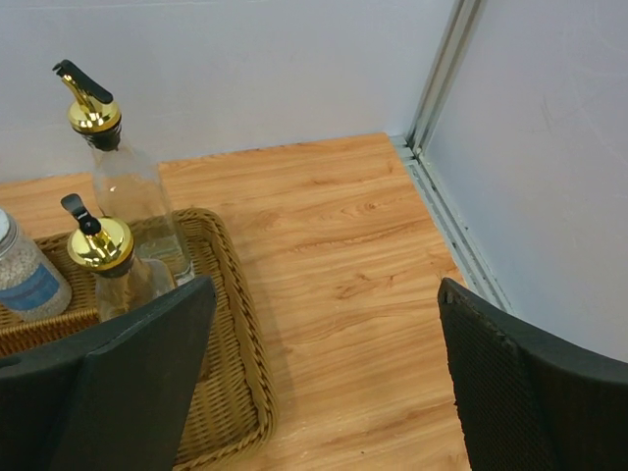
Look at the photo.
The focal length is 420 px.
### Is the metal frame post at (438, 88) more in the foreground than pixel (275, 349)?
No

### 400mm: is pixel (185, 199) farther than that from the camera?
Yes

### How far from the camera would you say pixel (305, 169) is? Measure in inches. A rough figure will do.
26in

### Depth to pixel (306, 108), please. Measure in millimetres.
646mm

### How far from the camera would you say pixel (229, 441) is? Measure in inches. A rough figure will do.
17in

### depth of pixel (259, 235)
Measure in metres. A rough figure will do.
0.59m

